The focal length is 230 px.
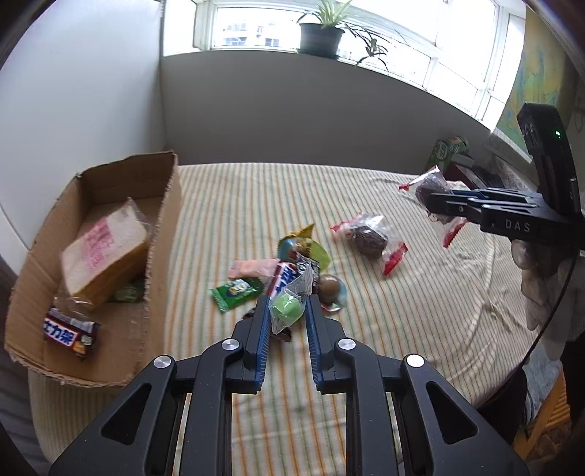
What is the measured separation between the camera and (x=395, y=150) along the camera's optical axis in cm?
80.1

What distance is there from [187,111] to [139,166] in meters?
0.49

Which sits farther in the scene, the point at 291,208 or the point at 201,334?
the point at 291,208

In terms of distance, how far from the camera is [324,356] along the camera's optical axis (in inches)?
2.82

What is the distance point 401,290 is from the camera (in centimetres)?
22.2

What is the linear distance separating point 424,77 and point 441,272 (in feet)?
5.86

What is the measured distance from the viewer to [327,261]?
8.75 inches

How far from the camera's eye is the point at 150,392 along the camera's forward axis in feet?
0.17

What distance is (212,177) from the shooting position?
1.008 feet

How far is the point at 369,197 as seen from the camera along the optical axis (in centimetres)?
32.8

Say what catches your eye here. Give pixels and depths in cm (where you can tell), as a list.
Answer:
- box [110, 190]: 23.5 cm
- striped bedspread [402, 311]: 20.3 cm
- glossy chocolate bar [71, 331]
- green sachet [236, 293]: 19.2 cm
- green sweet [289, 308]: 11.2 cm

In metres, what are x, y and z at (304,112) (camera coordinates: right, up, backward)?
(0.052, 0.433, -0.653)

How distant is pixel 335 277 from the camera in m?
0.20

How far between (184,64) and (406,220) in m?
0.71

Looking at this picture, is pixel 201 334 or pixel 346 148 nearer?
pixel 201 334

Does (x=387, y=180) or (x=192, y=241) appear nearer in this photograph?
(x=192, y=241)

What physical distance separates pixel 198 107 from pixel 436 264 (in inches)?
29.06

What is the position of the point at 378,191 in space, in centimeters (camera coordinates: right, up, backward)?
(14.9, 8.6, -34.4)
